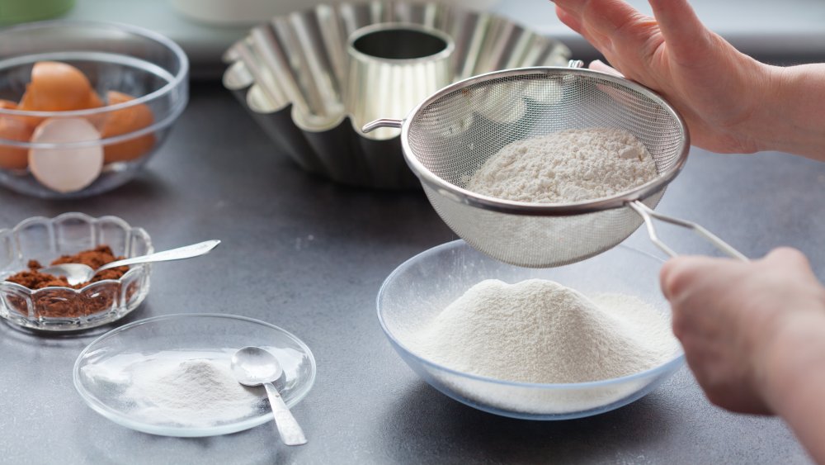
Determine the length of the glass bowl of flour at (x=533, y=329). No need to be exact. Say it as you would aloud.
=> eighteen centimetres
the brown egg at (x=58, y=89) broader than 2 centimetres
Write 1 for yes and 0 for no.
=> 1
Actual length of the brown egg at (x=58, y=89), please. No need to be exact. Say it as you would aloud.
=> five centimetres
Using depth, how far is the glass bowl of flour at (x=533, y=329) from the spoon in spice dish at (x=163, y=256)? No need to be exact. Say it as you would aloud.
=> twenty-five centimetres
